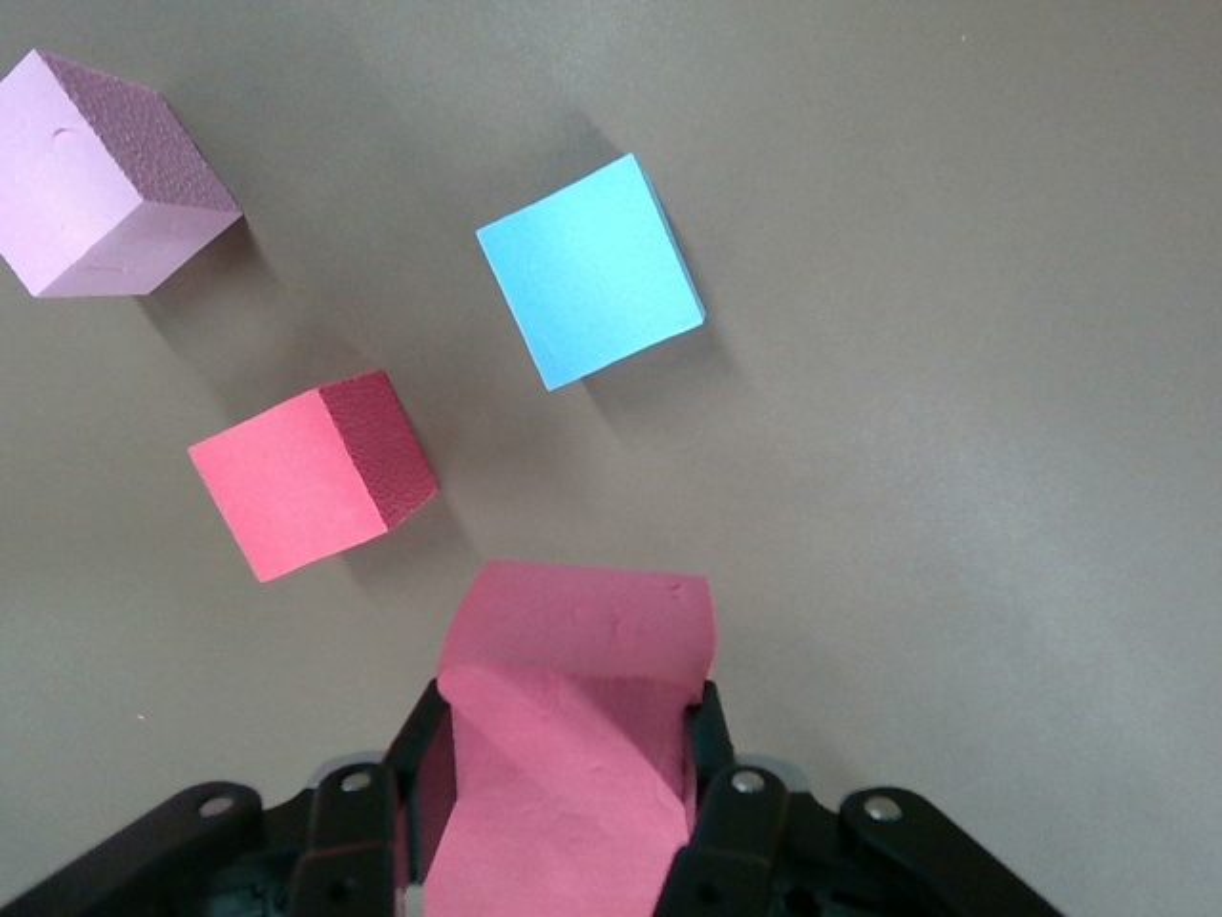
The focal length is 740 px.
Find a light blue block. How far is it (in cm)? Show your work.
Location: (587, 262)
Edge pixels: (556, 193), (630, 355)
Size in pixels = √((630 - 556)² + (355 - 193)²) = 178 px
True size ≈ 5.8 cm
Distance from the camera = focal length × true size / size in pixels = 740 × 5.8 / 178 = 24.1 cm
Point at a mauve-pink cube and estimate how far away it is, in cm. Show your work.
Location: (312, 478)
Edge pixels: (225, 519), (411, 430)
Size in pixels = √((411 - 225)² + (519 - 430)²) = 206 px
True size ≈ 8.2 cm
Distance from the camera = focal length × true size / size in pixels = 740 × 8.2 / 206 = 29.5 cm
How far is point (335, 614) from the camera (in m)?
0.360
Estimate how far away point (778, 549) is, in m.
0.327
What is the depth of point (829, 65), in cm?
27.8
